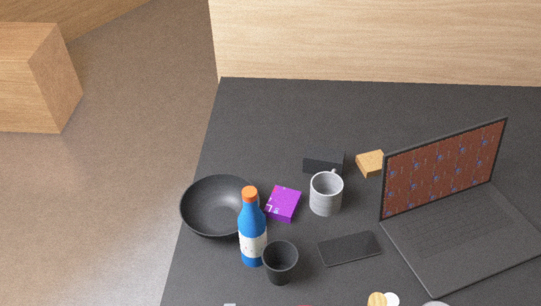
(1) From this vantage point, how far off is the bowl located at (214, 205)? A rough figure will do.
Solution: about 1201mm
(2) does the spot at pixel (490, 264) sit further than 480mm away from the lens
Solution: yep
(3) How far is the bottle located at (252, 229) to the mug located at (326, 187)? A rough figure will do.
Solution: about 304mm
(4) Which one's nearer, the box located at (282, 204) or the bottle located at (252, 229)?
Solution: the bottle
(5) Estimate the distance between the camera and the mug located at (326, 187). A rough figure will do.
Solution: about 1213mm
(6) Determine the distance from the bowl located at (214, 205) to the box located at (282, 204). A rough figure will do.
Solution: about 175mm
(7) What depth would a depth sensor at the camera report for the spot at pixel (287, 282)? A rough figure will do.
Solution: about 1042mm
